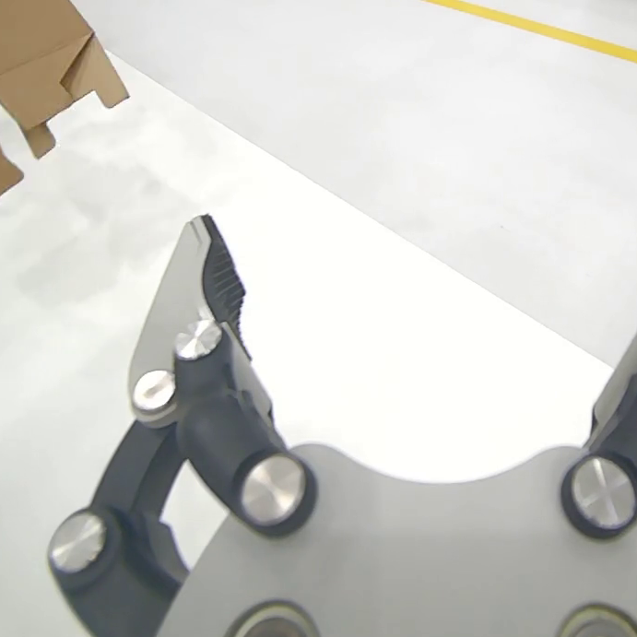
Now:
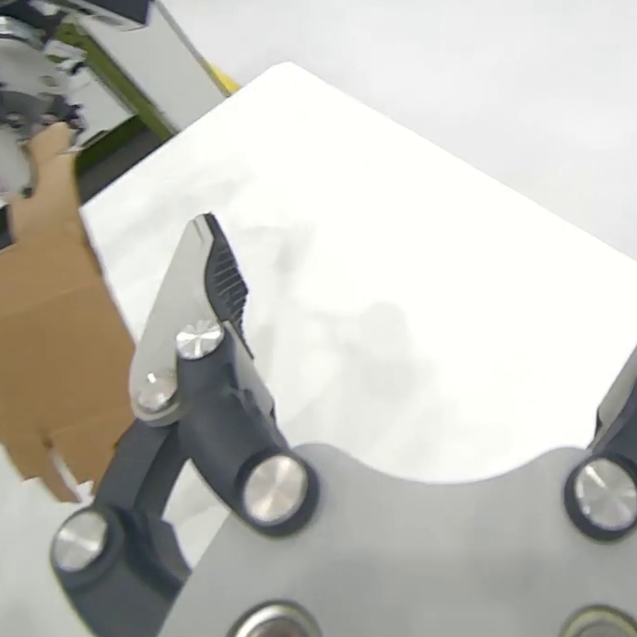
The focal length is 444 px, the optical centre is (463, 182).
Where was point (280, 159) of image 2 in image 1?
[80, 154]
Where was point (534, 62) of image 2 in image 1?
[380, 76]
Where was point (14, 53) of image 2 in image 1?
out of view
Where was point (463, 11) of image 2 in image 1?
[310, 16]
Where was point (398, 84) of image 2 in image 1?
[232, 83]
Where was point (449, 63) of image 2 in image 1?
[291, 67]
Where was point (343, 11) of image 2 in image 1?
out of view
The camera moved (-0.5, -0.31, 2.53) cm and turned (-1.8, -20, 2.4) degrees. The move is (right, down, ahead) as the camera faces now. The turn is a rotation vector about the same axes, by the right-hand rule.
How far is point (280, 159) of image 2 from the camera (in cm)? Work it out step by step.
Same point in image 1: (80, 154)
Lens distortion: too large to triangulate
Depth by eye ≈ 57.4 cm
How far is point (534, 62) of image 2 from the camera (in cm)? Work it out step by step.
Same point in image 1: (380, 76)
Lens distortion: small
With the camera's turn undone = (380, 76) rotated by (1.8, 20, -2.4) degrees = (532, 62)
Disparity in x = 532 − 534 = -2 px, too small to triangulate
Depth by eye ≈ 158.1 cm
